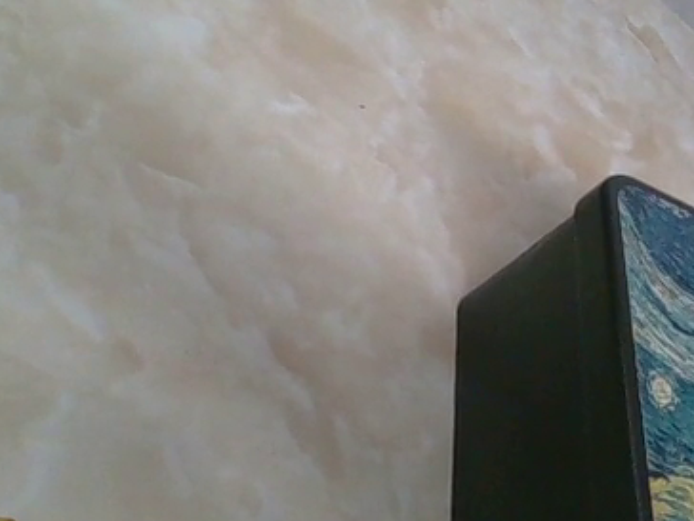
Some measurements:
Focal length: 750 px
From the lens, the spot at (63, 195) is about 24.0 centimetres away.
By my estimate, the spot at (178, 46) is 28.9 centimetres from the camera.
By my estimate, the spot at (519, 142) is 35.7 centimetres from the camera.
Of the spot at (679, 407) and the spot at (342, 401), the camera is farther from the spot at (342, 401).
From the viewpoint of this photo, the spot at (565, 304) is 22.4 centimetres away.
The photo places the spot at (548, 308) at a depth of 23.1 centimetres.
